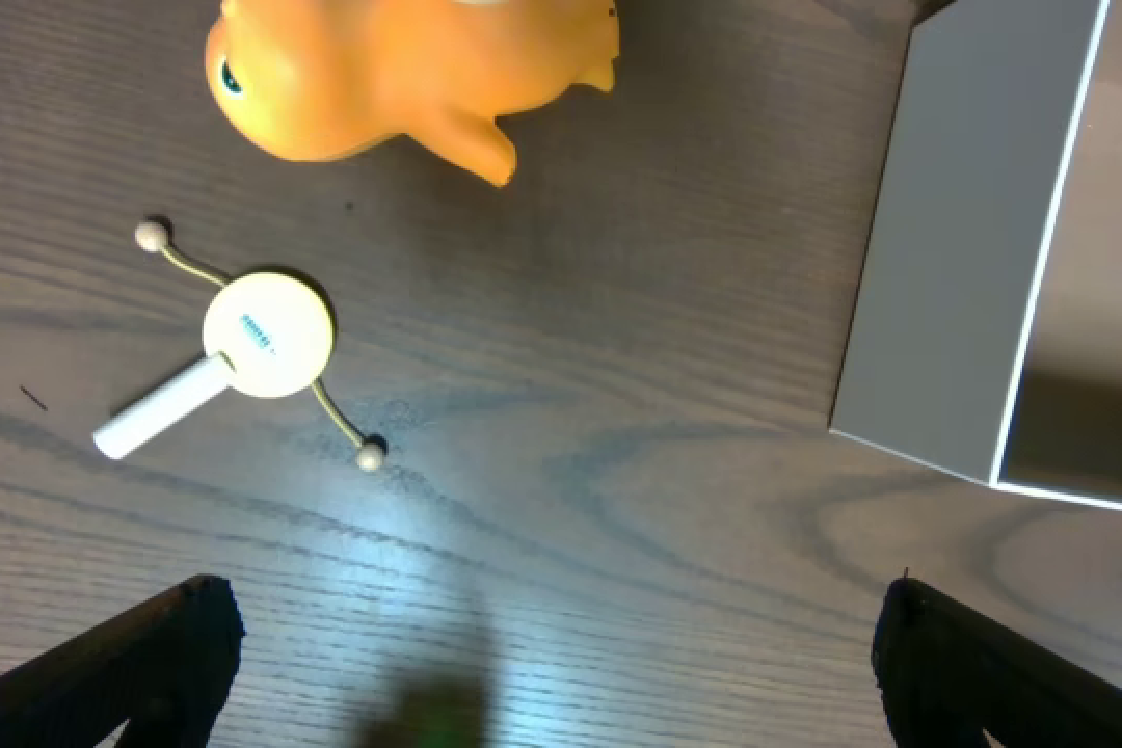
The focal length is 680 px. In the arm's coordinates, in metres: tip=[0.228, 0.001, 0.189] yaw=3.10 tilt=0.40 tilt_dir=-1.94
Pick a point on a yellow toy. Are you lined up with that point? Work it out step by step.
Yellow toy: at (341, 73)
Going straight down, the gripper lands at: (482, 417)
Error right in the image ~ -0.047 m
Error up in the image ~ 0.120 m
Image right, in the arm's axes = (cos(yaw), sin(yaw)) = (cos(3.10), sin(3.10)) = (-0.999, 0.042)
Image up, in the arm's axes = (-sin(yaw), cos(yaw)) = (-0.042, -0.999)
Move = error right * image right + error up * image up = -0.047 * (-0.999, 0.042) + 0.120 * (-0.042, -0.999) = (0.042, -0.122) m
Goal = tip + move = (0.228, 0.001) + (0.042, -0.122) = (0.270, -0.121) m
Length of the move = sqrt(0.042**2 + (-0.122)**2) = 0.129 m
Lined up (within 0.02 m)? 0.129 >= 0.02, so no
